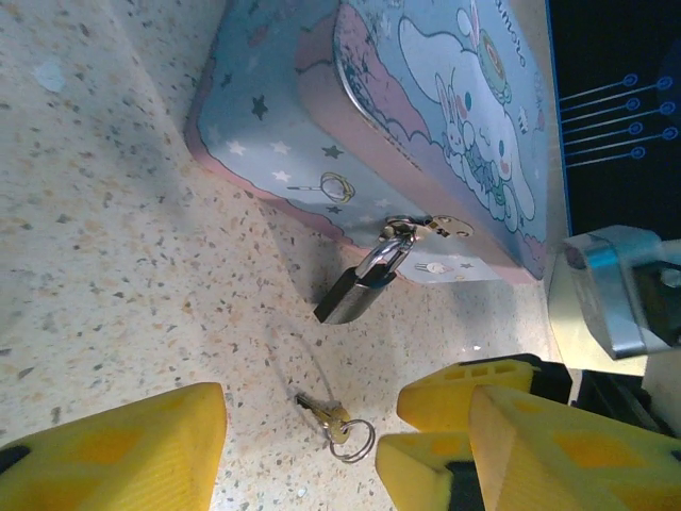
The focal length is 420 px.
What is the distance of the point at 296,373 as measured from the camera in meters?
0.179

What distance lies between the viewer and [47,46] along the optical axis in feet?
0.383

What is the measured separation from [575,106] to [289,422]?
70.4 cm

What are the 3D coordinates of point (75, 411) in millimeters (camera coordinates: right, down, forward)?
(-74, 44, 114)

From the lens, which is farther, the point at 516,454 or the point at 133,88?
the point at 133,88

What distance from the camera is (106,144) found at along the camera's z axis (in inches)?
5.00

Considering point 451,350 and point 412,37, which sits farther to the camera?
point 451,350

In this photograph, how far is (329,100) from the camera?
4.09 inches

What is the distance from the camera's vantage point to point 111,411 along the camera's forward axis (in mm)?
76

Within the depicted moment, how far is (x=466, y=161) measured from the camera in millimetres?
151

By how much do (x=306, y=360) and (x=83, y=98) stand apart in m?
0.128

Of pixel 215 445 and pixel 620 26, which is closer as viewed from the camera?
pixel 215 445

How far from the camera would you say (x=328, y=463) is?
0.618 ft

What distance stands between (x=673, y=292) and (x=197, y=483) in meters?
0.144

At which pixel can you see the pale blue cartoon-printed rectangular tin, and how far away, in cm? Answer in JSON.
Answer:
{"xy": [426, 106], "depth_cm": 13.1}

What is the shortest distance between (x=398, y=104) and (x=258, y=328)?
3.90 inches

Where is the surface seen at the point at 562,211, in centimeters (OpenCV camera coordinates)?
(30.9, -6.1, 57.3)

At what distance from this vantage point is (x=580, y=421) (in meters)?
0.072
